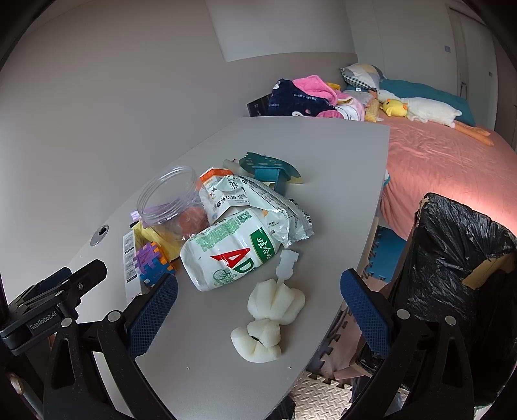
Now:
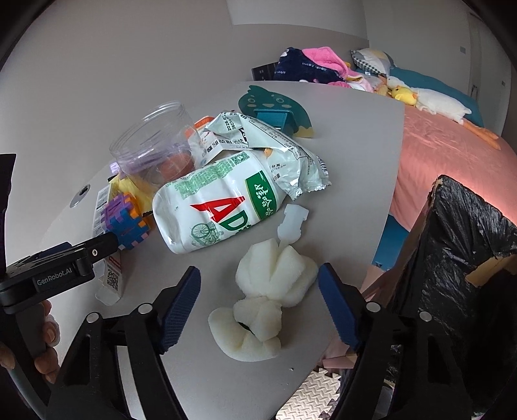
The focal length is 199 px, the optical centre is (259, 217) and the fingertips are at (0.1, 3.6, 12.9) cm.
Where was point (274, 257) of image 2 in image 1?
[273, 292]
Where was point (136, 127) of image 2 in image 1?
[154, 186]
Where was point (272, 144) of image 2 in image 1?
[268, 207]
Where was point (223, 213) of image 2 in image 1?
[235, 261]
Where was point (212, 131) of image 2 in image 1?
[219, 189]
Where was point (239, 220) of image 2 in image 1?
[247, 265]
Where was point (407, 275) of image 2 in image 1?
[393, 293]
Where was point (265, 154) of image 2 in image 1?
[263, 214]
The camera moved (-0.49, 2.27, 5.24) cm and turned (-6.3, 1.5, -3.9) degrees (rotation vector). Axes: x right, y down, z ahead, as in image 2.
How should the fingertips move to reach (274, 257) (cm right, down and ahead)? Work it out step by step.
In image 1: (273, 292)
Lens distortion: too large to triangulate
Estimated depth ≈ 11.1 cm
Right of the camera = (x − centre x) × depth ÷ focal length = (274 − 259) × 11.1 ÷ 199 = 0.8 cm
Down from the camera = (y − centre y) × depth ÷ focal length = (257 − 217) × 11.1 ÷ 199 = 2.2 cm
Offset = (right, down, depth) − fingertips = (0.8, 2.2, 11.1) − (0.1, 3.6, 12.9) = (0.7, -1.4, -1.8) cm
Between the fingers? maybe
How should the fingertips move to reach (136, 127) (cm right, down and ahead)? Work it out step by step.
In image 1: (154, 186)
Lens distortion: too large to triangulate
Estimated depth ≈ 16.2 cm
Right of the camera ≈ -12.7 cm
Down from the camera ≈ -9.4 cm
Offset = (right, down, depth) − fingertips = (-12.7, -9.4, 16.2) − (0.1, 3.6, 12.9) = (-12.8, -13.0, 3.3) cm
Between the fingers? no
